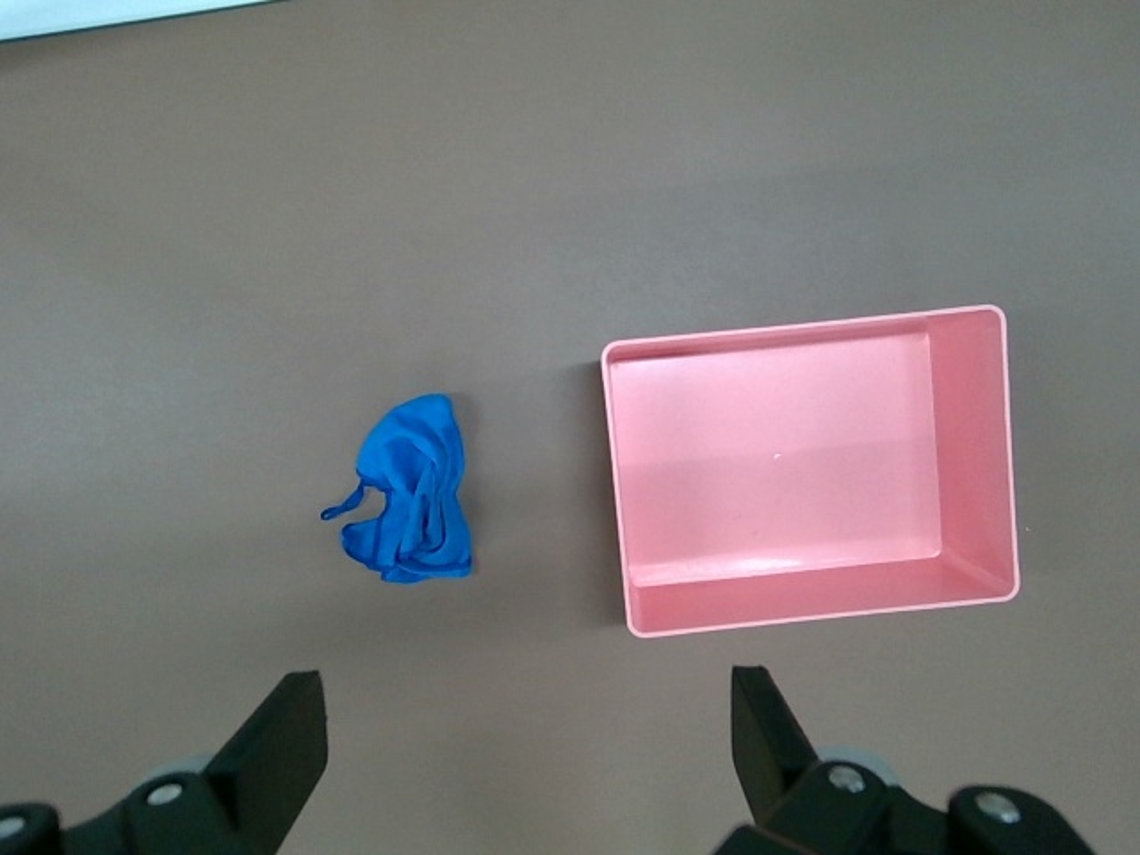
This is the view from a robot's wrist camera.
> Would a 79 centimetres slot accommodate the pink opaque rectangular bin widthwise? (Y/N)
Y
> Report the depth value at the blue fabric.
61.9 centimetres
